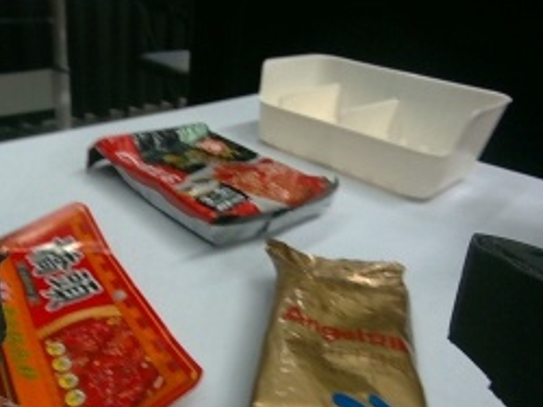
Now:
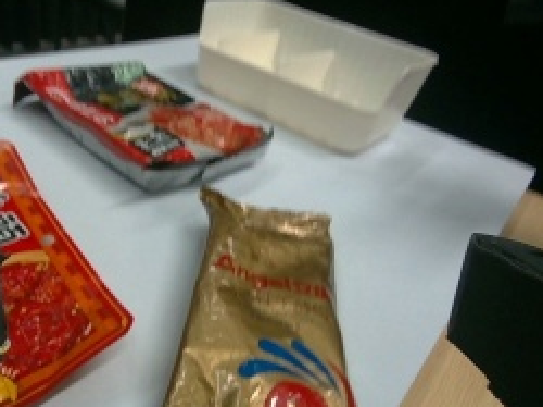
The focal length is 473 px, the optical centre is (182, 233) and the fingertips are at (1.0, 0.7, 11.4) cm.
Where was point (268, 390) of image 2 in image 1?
out of view
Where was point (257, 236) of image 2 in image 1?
[326, 286]
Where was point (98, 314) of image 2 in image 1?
[168, 367]
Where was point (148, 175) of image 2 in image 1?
[214, 229]
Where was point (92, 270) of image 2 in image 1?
[161, 324]
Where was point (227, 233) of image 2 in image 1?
[295, 284]
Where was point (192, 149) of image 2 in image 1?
[257, 202]
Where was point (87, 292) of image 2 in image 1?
[158, 346]
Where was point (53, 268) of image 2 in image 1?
[124, 322]
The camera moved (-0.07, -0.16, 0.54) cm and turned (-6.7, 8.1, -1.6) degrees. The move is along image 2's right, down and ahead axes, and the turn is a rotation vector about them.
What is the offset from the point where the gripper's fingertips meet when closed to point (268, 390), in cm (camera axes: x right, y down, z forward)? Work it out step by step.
In image 1: out of view, so can't triangulate
Depth by eye ≈ 19.7 cm
Right of the camera = (x - centre x) * depth / focal length = (268 - 182) * 19.7 / 473 = 3.6 cm
Down from the camera = (y - centre y) * depth / focal length = (390 - 233) * 19.7 / 473 = 6.5 cm
Offset = (right, down, depth) - fingertips = (3.6, 6.5, 19.7) - (1.0, 0.7, 11.4) = (2.6, 5.8, 8.3) cm
Between the fingers? no
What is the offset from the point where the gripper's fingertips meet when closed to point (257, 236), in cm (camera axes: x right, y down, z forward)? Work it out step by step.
In image 1: (326, 286)
Lens distortion: small
Without the rotation = (326, 286) rotated by (6.7, -8.1, 1.6) degrees = (254, 233)
Shift in x = 254 - 257 = -3 px, too small to triangulate
Depth by eye ≈ 27.6 cm
Right of the camera = (x - centre x) * depth / focal length = (257 - 182) * 27.6 / 473 = 4.4 cm
Down from the camera = (y - centre y) * depth / focal length = (236 - 233) * 27.6 / 473 = 0.2 cm
Offset = (right, down, depth) - fingertips = (4.4, 0.2, 27.6) - (1.0, 0.7, 11.4) = (3.4, -0.5, 16.2) cm
Between the fingers? no
